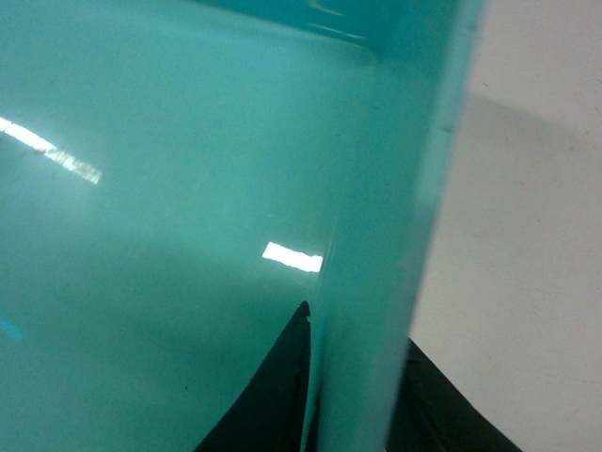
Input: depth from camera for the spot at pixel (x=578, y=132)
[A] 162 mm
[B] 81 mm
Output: [A] 162 mm
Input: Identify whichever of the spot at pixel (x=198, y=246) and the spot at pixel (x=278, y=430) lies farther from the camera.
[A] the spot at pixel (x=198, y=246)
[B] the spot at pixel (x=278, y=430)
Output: [A] the spot at pixel (x=198, y=246)
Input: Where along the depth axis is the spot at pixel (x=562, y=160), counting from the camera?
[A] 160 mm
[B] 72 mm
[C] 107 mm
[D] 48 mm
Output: [A] 160 mm
